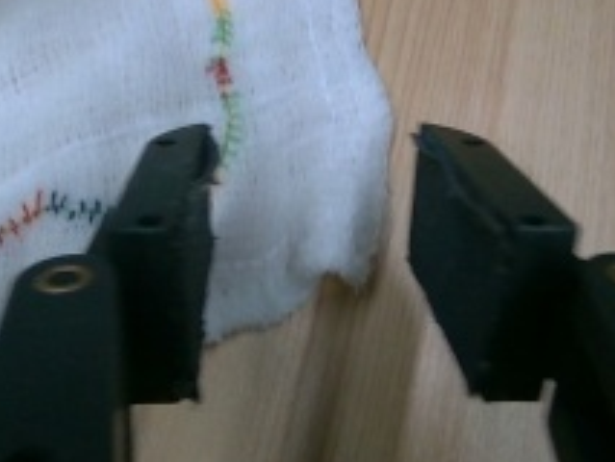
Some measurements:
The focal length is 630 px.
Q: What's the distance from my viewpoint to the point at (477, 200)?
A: 3.2 inches
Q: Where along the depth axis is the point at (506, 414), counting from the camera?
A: 4.4 inches
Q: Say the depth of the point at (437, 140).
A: 3.8 inches
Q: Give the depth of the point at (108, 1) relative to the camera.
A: 4.5 inches
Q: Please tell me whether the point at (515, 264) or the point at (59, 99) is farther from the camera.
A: The point at (59, 99)
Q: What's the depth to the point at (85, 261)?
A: 2.8 inches
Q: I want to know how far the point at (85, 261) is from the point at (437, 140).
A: 2.1 inches
